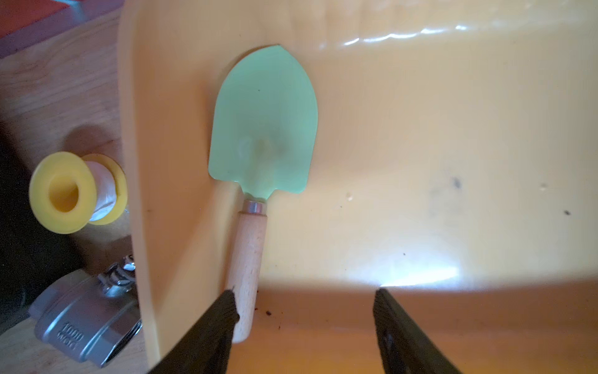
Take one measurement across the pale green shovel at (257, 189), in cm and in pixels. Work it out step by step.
Real size ~ 17.9 cm
Edges: (240, 341), (274, 46)
Size in the image = sqrt((274 - 240)**2 + (341 - 46)**2) = 297 px
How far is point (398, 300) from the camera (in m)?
0.159
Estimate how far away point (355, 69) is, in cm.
14.8
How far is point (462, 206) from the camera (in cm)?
15.0
